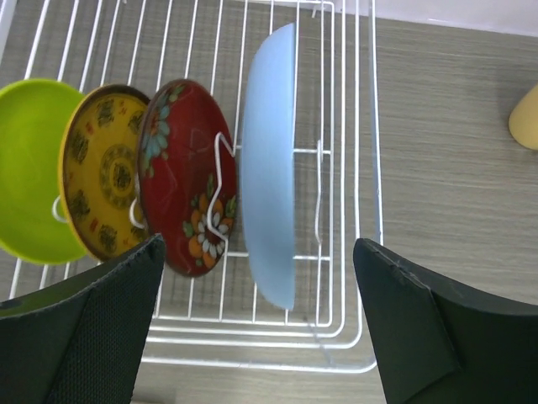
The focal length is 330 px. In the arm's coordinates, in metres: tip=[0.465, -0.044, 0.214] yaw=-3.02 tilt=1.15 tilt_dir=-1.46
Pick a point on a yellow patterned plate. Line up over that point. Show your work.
Yellow patterned plate: at (97, 157)
Where the gripper would land: (261, 251)
Error right in the picture ≈ -0.124 m
Error up in the picture ≈ 0.080 m
Picture right, in the arm's axes = (cos(yaw), sin(yaw)) = (cos(-3.02), sin(-3.02)) = (-0.993, -0.121)
Picture up, in the arm's axes = (-sin(yaw), cos(yaw)) = (0.121, -0.993)
Move = error right × picture right + error up × picture up = -0.124 × (-0.993, -0.121) + 0.080 × (0.121, -0.993) = (0.133, -0.064) m
Target = tip + move = (0.465, -0.044) + (0.133, -0.064) = (0.598, -0.108) m
Length of the move = √(0.133² + (-0.064)²) = 0.148 m
Lined up already (within 0.02 m)? 0.148 ≥ 0.02, so no
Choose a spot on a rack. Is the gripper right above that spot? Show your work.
Rack: at (213, 320)
Where the gripper would land: (261, 251)
Error right in the picture ≈ -0.043 m
Error up in the picture ≈ -0.045 m
Picture right, in the arm's axes = (cos(yaw), sin(yaw)) = (cos(-3.02), sin(-3.02)) = (-0.993, -0.121)
Picture up, in the arm's axes = (-sin(yaw), cos(yaw)) = (0.121, -0.993)
Move = error right × picture right + error up × picture up = -0.043 × (-0.993, -0.121) + (-0.045) × (0.121, -0.993) = (0.037, 0.050) m
Target = tip + move = (0.465, -0.044) + (0.037, 0.050) = (0.502, 0.006) m
Length of the move = √(0.037² + 0.050²) = 0.062 m
Lined up (within 0.02 m)? 0.062 ≥ 0.02, so no
